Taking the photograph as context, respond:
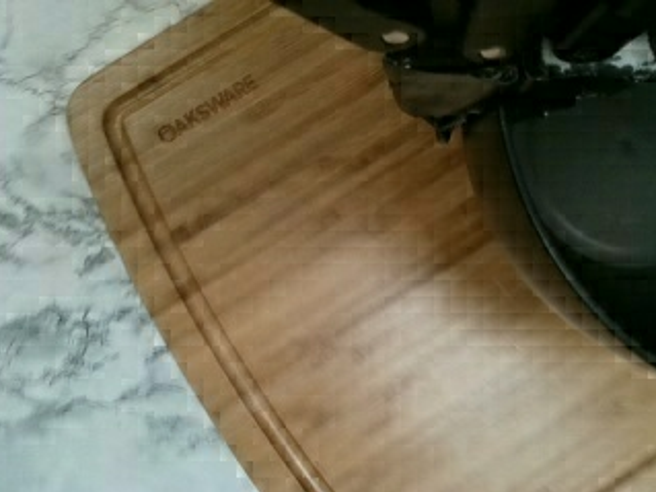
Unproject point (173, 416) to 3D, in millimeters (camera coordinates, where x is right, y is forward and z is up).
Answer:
(-70, 293, -78)

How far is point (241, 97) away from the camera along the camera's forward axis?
11.01 inches

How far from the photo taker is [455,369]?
10.78 inches

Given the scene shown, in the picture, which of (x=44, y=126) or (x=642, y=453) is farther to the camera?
(x=44, y=126)

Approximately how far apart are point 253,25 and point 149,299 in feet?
0.420

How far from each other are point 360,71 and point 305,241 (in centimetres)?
8.0

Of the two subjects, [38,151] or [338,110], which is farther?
[38,151]

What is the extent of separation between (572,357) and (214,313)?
0.157 m

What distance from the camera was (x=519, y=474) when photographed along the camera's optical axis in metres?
0.272

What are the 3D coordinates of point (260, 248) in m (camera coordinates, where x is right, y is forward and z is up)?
(-0.030, 0.278, -0.001)

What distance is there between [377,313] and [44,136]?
175 mm

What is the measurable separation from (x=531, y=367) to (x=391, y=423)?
0.214 feet

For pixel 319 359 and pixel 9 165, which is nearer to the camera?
pixel 319 359

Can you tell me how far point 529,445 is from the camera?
27.2cm

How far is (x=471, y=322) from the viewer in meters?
0.275

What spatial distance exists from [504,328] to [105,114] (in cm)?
19.7

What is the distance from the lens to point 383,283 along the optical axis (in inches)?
10.87

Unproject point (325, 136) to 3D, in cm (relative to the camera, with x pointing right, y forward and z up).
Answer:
(-0.1, 27.9, 4.8)

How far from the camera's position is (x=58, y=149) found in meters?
0.301

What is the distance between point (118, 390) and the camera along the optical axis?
11.58 inches

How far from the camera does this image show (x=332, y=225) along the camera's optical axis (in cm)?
27.8
